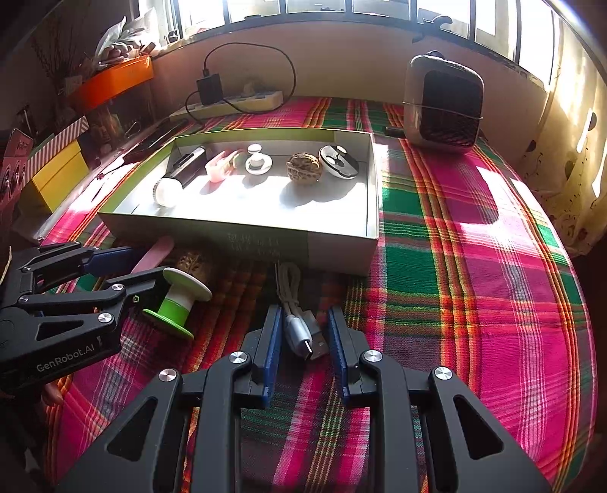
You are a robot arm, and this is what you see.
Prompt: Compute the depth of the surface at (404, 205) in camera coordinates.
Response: 7.4 inches

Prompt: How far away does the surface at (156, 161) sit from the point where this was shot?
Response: 8.8 inches

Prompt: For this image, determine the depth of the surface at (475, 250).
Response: 6.0 inches

